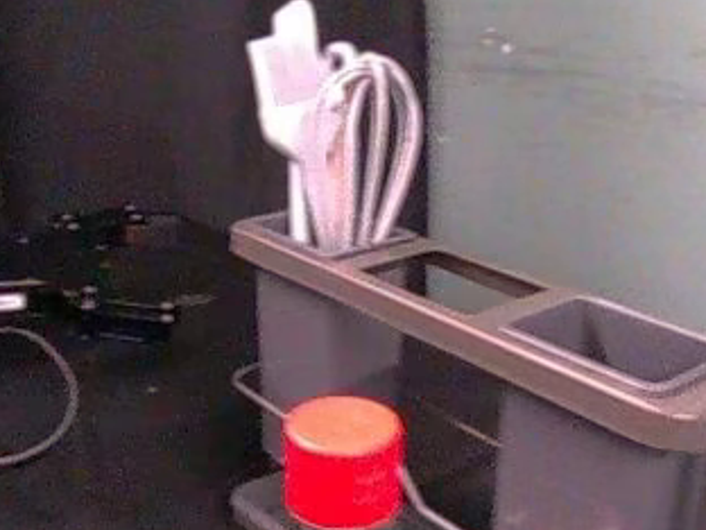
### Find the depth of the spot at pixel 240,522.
46.3 centimetres

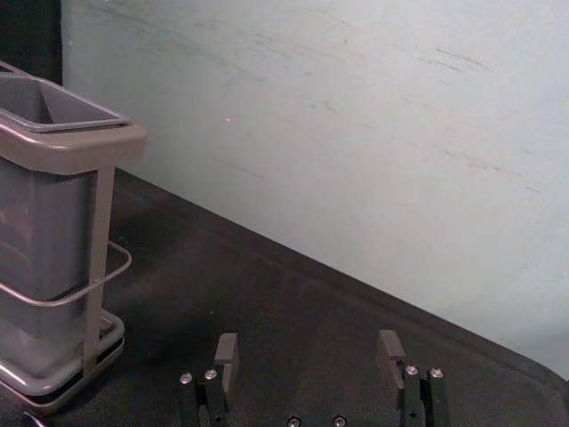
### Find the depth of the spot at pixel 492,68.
55.5 centimetres

